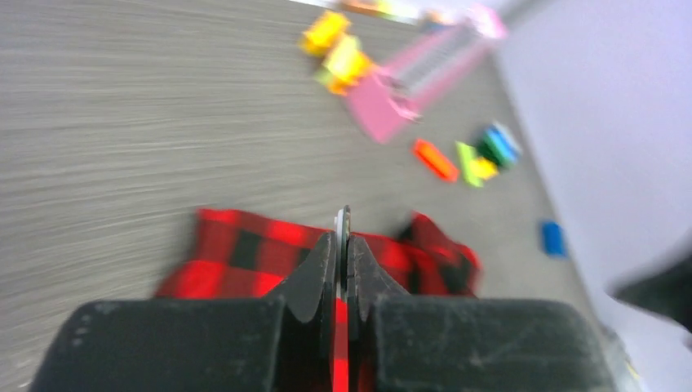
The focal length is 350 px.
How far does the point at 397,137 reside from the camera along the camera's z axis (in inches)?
21.46

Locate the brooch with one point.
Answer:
(343, 219)

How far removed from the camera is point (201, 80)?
1.286ft

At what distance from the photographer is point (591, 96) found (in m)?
0.693

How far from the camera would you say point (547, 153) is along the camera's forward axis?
0.772 metres

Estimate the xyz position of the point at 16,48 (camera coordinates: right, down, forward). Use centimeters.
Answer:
(-28.6, -12.9, 30.4)

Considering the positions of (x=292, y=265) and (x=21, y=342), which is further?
(x=292, y=265)

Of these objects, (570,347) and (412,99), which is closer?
(570,347)

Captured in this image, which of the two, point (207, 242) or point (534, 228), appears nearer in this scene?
point (207, 242)

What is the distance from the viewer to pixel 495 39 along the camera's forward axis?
39.0 centimetres

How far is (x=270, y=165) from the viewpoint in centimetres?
40.9

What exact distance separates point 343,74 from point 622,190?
596 millimetres

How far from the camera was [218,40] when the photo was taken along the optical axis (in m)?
0.419

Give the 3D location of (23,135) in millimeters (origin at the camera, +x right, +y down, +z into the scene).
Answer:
(-267, -51, 289)

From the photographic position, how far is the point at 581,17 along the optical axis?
683 millimetres

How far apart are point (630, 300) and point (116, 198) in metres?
0.457

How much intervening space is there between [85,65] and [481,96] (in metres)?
0.670

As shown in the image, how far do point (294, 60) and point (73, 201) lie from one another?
0.307 metres
